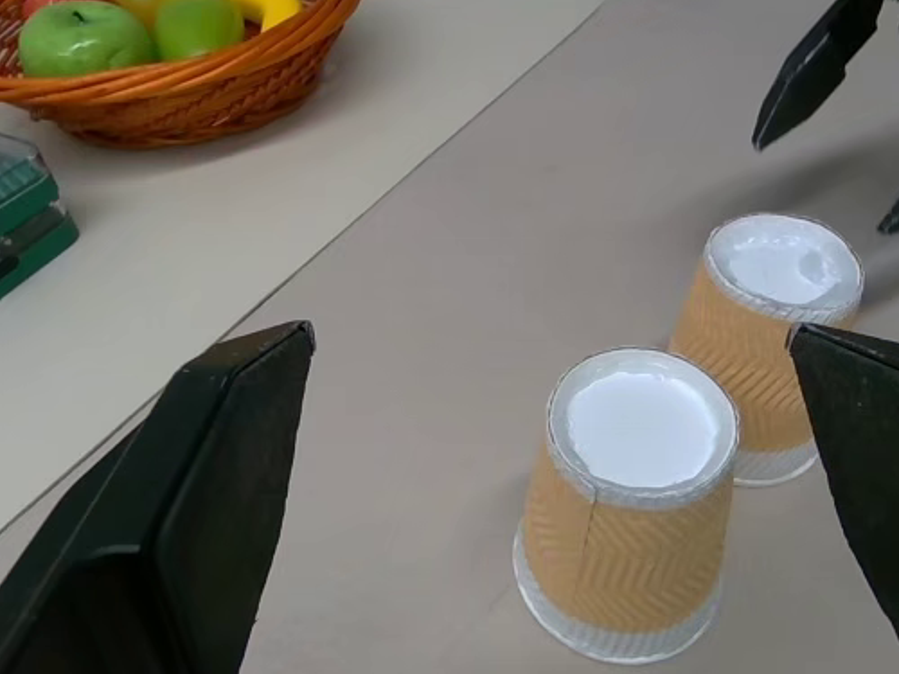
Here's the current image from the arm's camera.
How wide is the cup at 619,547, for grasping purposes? Close to 0.06 metres.
